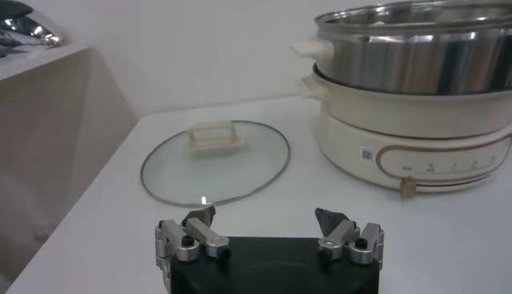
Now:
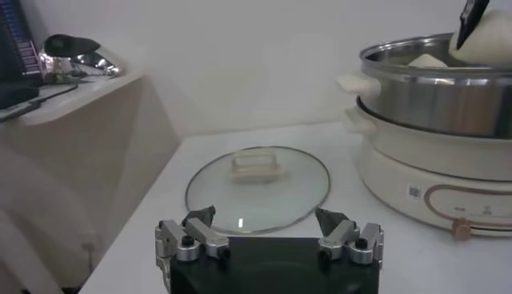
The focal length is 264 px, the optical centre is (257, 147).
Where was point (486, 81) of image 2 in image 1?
[432, 37]
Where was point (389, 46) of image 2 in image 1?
[344, 14]
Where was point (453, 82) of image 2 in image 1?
[402, 40]
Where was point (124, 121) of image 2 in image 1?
[71, 99]
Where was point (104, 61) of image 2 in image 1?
[41, 28]
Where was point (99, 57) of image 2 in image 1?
[34, 23]
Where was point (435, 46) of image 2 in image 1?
[387, 16]
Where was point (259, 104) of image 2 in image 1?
[219, 78]
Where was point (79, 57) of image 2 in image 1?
[8, 23]
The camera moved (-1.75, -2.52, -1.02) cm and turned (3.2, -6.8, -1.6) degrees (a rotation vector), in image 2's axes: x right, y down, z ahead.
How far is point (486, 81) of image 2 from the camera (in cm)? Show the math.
Match in image 1: (432, 37)
Lens distortion: small
Without the rotation = (432, 37) rotated by (-3.2, 6.8, 1.6) degrees = (480, 50)
Disparity in y = 50 - 81 = -31 px
Pixels from centre = 50 - 147 = -97 px
Depth = (focal length × move down - pixels from centre × move ahead) / disparity = (264 × (-2.52) - (-97) × (-1.02)) / (-31) = (-665.28 - 98.94) / (-31) = -764.22 / (-31) = 24.7 cm
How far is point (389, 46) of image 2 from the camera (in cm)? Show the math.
Match in image 1: (344, 14)
Lens distortion: small
Without the rotation = (344, 14) rotated by (-3.2, 6.8, 1.6) degrees = (381, 29)
Disparity in y = 29 - 46 = -17 px
Pixels from centre = 29 - 147 = -118 px
Depth = (focal length × move down - pixels from centre × move ahead) / disparity = (264 × (-2.52) - (-118) × (-1.02)) / (-17) = (-665.28 - 120.36) / (-17) = -785.64 / (-17) = 46.2 cm
